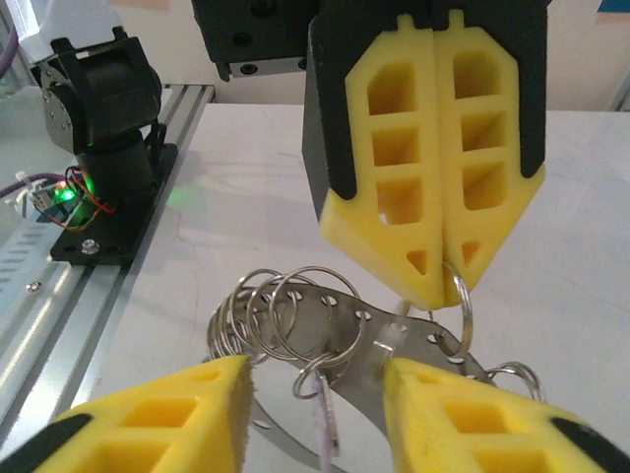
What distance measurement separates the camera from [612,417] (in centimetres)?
24.8

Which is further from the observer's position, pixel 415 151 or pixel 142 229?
pixel 142 229

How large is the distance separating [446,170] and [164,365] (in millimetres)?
244

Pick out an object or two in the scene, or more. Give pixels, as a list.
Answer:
- curved perforated metal strip (428, 340)

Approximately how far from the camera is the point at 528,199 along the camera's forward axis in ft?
0.293

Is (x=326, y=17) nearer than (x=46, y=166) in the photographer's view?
Yes

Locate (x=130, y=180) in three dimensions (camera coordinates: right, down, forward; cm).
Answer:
(-17.5, -5.3, 36.8)

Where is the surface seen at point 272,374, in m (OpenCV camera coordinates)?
(-0.028, 0.094, 0.262)

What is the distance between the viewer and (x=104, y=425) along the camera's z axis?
0.062m

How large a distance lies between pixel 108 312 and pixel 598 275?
41.7 cm

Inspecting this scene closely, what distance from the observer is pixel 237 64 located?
119mm

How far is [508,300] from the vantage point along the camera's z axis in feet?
1.049

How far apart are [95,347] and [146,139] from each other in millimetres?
252

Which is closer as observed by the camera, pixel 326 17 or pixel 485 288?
pixel 326 17

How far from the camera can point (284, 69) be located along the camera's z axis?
130mm

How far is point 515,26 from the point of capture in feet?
0.267

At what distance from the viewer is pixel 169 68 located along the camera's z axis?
61.9 centimetres

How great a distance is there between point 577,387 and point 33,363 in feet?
1.223
